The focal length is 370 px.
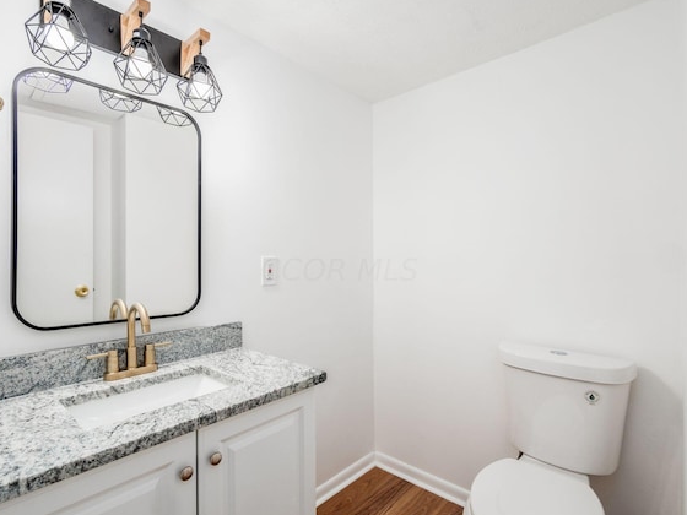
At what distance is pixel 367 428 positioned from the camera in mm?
2239

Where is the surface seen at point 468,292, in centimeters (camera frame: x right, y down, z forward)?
(64, 18, 192)

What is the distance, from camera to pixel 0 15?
1.04m

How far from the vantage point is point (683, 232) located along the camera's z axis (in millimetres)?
1270

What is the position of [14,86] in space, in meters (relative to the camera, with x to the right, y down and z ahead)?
(-0.94, -0.49, 1.06)

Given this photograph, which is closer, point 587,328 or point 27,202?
point 27,202

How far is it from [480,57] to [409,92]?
45cm

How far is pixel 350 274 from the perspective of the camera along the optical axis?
85.1 inches

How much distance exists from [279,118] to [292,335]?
3.47 ft

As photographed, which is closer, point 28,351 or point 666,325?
point 28,351

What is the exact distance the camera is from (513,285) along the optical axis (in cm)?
178

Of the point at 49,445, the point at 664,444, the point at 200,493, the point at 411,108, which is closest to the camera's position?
the point at 49,445

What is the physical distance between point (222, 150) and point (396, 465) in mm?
1967

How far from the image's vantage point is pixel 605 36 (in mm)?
1562

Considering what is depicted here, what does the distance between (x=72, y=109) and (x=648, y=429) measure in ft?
7.72

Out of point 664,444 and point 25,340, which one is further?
point 664,444

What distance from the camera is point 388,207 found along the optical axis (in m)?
2.25

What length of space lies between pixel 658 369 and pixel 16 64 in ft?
7.84

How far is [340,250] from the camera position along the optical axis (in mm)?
2100

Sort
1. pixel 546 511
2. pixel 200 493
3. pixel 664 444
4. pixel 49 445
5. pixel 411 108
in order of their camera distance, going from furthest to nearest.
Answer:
pixel 411 108 > pixel 664 444 > pixel 546 511 > pixel 200 493 > pixel 49 445

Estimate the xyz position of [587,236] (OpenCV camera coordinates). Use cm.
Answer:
(103, -9, 159)

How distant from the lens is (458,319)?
1.95 meters

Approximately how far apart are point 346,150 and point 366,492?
75.5 inches
